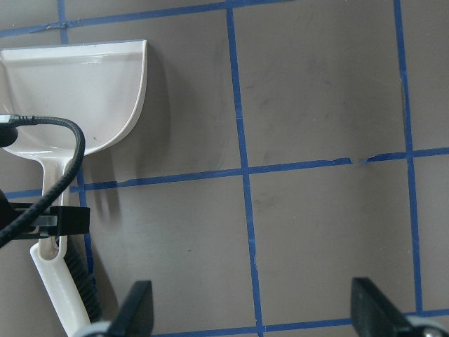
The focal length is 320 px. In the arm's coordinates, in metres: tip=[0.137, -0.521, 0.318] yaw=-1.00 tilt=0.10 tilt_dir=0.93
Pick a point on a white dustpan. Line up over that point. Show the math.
White dustpan: at (89, 84)
Spot straight below the gripper: (243, 209)
Offset right in the picture: about -0.220 m
Offset up in the picture: about 0.184 m
Picture right, in the arm's axes = (cos(yaw), sin(yaw)) = (cos(-1.00), sin(-1.00)) = (0.540, -0.841)
Picture up, in the arm's axes = (-sin(yaw), cos(yaw)) = (0.841, 0.540)
Move = offset right * picture right + offset up * picture up = -0.220 * (0.540, -0.841) + 0.184 * (0.841, 0.540) = (0.036, 0.284) m
New position = tip + move = (0.137, -0.521) + (0.036, 0.284) = (0.173, -0.237) m
Length of the move = sqrt(0.036^2 + 0.284^2) = 0.286 m
Lined up before moving (within 0.02 m)? 0.286 >= 0.02, so no
